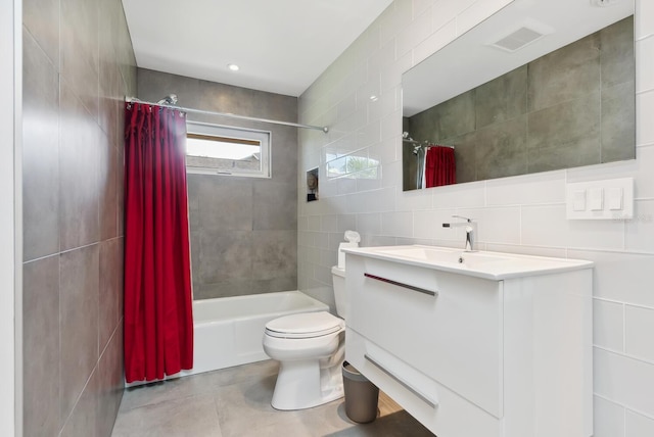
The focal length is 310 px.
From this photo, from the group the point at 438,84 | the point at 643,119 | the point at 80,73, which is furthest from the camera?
the point at 438,84

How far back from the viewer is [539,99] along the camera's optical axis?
3.88ft

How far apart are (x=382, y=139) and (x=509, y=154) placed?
85 centimetres

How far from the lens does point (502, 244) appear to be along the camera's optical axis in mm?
1296

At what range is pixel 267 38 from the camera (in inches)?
89.4

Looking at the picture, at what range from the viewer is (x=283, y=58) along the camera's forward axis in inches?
101

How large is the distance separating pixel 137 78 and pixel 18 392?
276 cm

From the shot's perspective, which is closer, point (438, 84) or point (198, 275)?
point (438, 84)

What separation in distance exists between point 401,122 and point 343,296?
1.17m

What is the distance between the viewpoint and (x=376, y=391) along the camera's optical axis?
1721mm

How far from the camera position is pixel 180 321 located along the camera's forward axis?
88.0 inches

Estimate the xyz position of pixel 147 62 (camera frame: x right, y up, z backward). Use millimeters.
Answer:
(-1514, 1315, -2629)

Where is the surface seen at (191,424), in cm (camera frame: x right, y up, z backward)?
(-75, -114, -172)

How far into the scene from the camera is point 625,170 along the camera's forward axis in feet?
3.10

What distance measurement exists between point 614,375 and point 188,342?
7.55ft

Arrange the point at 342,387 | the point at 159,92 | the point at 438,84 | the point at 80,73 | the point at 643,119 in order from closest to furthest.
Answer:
the point at 643,119, the point at 80,73, the point at 438,84, the point at 342,387, the point at 159,92

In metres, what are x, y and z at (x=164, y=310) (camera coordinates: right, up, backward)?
(-1.13, -0.64, -2.16)

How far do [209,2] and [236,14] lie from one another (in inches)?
6.7

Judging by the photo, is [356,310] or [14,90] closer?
[14,90]

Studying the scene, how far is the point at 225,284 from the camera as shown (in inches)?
118

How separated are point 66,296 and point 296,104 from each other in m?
2.83

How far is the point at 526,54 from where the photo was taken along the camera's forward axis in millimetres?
1226

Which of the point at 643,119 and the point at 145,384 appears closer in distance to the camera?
the point at 643,119
